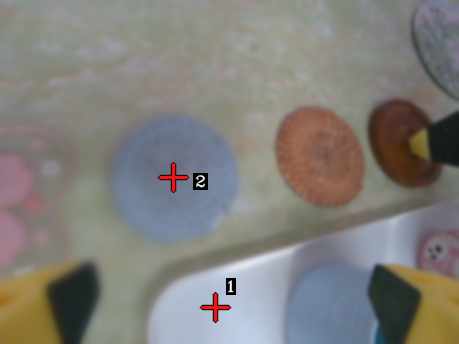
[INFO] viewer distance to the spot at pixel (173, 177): 230 mm
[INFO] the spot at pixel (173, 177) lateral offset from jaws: Left 49 mm
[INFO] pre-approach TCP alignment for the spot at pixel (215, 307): Left 13 mm / down 127 mm
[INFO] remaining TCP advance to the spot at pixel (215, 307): 71 mm
